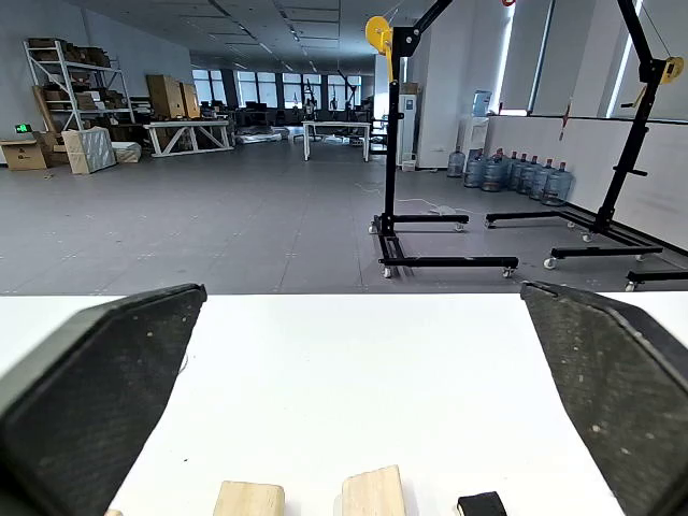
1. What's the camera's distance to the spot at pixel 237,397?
From where the picture was taken, the spot at pixel 237,397 is about 276 mm away.
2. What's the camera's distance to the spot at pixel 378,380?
From where the picture was taken, the spot at pixel 378,380 is about 297 mm away.
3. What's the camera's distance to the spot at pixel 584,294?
From where the picture was taken, the spot at pixel 584,294 is about 78 mm away.
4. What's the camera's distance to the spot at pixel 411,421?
From where the picture was taken, the spot at pixel 411,421 is about 259 mm away.
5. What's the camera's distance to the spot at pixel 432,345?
From where the picture was taken, the spot at pixel 432,345 is about 340 mm away.
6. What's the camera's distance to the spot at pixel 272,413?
From where the picture was taken, the spot at pixel 272,413 is about 263 mm away.
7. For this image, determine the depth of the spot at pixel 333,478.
Along the camera's viewing axis, the spot at pixel 333,478 is 218 mm out.
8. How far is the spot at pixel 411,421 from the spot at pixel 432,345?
The distance of the spot at pixel 411,421 from the spot at pixel 432,345 is about 98 mm.
